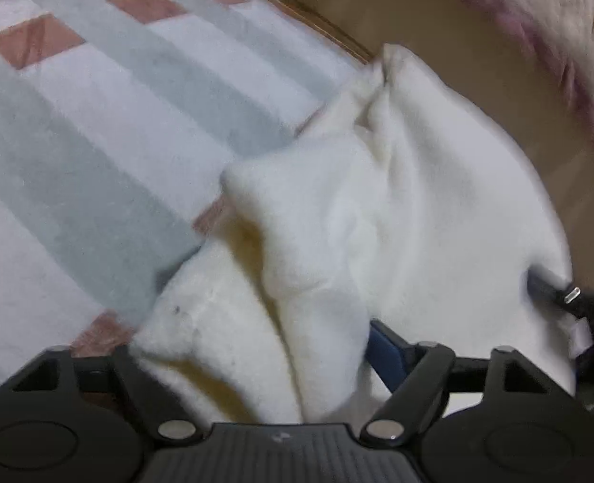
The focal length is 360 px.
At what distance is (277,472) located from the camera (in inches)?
2.04

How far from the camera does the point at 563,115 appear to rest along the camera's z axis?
0.404 metres

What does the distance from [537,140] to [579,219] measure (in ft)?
0.563

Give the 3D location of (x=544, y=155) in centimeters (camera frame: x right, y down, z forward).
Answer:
(39.3, -13.6, 45.4)

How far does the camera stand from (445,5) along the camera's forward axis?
37.1 centimetres

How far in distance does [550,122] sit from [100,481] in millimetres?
606

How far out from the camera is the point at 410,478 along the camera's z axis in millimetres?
50

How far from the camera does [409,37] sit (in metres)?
0.431

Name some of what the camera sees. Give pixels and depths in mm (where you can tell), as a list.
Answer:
- fluffy white fleece garment (394,216)
- tan padded headboard (488,69): 414 mm

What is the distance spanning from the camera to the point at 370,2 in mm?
414

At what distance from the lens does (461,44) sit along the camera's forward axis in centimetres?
40.7

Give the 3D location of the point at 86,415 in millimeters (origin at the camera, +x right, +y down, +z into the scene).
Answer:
(-43, 36, 58)

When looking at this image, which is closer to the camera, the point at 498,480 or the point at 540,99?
the point at 498,480

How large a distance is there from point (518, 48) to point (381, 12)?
0.201 metres

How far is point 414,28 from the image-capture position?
0.419 metres

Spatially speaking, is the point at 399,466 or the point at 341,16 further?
the point at 341,16

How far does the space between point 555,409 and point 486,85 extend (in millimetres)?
507

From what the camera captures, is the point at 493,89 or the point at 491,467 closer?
the point at 491,467
